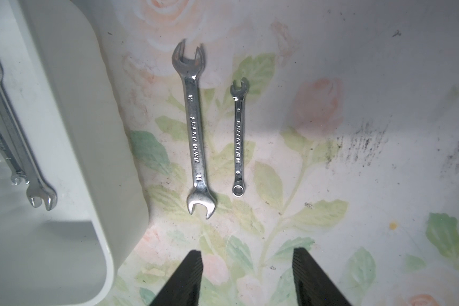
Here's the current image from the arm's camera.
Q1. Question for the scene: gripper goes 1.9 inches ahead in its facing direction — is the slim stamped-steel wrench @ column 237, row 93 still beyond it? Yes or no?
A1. yes

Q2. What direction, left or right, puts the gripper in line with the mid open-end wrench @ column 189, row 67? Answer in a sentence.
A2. To grasp the mid open-end wrench @ column 189, row 67, the jaws have to slide left.

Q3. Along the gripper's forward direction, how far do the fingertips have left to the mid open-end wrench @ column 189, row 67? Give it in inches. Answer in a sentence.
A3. Along where the gripper points, the separation between its tips and the mid open-end wrench @ column 189, row 67 is 4.1 inches.

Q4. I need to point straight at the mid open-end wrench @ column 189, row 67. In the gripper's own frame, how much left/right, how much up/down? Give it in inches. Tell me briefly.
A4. You'd move 1.8 inches left and 3.1 inches up.

